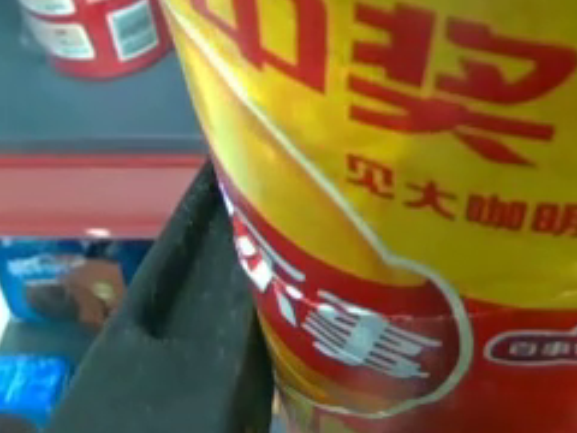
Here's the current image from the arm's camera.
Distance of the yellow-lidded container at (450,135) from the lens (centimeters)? The depth is 4.9 centimeters.
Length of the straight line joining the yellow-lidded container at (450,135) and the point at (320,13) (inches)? It's about 0.4 inches.
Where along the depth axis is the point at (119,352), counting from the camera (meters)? About 0.083 meters.
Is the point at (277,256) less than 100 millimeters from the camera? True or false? true
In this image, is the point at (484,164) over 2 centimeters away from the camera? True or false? true
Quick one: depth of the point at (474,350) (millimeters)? Around 67 millimeters.
